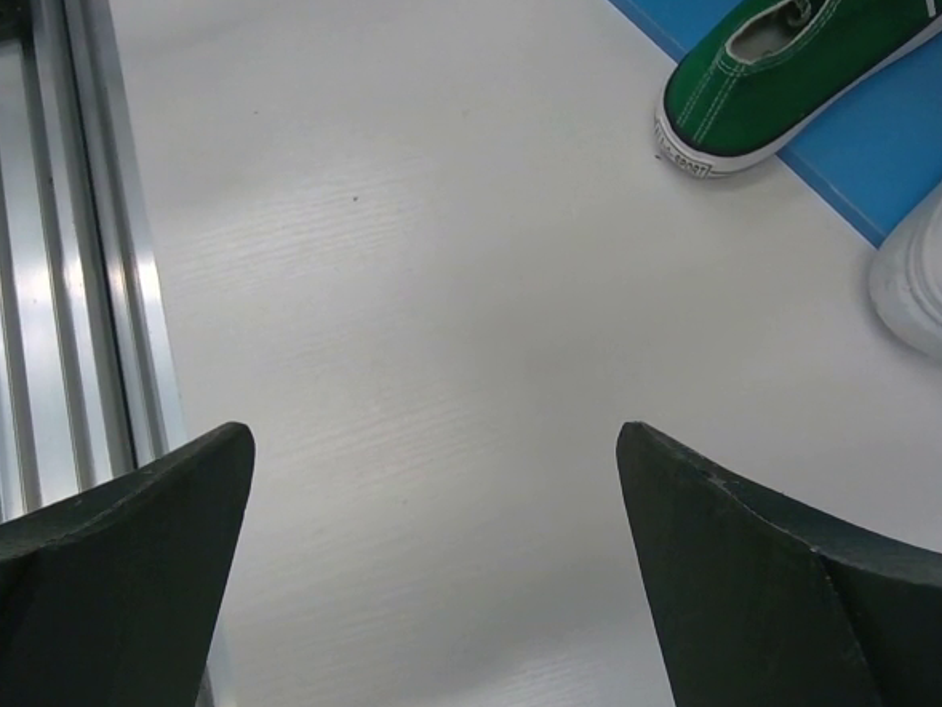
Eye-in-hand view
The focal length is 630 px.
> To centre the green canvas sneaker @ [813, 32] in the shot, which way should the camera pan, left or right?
Right
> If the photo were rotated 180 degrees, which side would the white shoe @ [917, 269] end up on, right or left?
Left
